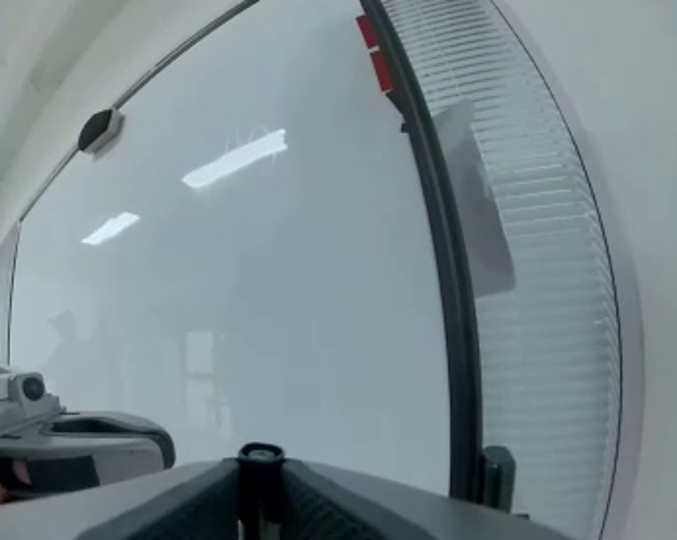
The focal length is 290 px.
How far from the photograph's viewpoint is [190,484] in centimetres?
6.8

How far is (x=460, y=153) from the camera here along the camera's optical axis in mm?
231

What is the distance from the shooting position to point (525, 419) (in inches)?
7.22

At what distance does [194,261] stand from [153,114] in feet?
0.993

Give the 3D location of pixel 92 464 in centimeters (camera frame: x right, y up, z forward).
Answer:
(-11.6, -9.4, 9.1)

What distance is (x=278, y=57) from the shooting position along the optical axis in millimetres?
320

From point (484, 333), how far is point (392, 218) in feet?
0.351

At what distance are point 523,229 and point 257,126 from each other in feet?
0.888

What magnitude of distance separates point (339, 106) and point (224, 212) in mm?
157

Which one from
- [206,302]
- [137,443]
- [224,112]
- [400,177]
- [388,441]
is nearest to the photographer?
[137,443]

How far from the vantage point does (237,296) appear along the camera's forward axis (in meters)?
0.270

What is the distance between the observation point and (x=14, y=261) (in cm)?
64.7

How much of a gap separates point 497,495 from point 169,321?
345mm

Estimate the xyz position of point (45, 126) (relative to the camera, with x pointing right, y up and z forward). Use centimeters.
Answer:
(-240.5, 140.8, 169.0)

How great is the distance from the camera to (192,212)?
0.316 m

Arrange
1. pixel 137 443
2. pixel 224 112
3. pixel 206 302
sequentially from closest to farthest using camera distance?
1. pixel 137 443
2. pixel 206 302
3. pixel 224 112

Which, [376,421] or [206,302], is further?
[206,302]

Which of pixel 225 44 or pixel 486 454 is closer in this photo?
pixel 486 454

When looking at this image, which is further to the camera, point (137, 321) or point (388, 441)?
point (137, 321)

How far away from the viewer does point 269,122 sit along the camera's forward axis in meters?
0.302

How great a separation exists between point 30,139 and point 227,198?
3.505 meters

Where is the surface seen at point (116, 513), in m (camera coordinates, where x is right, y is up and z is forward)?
(-0.049, -0.057, 0.041)

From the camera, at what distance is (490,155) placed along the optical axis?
234mm
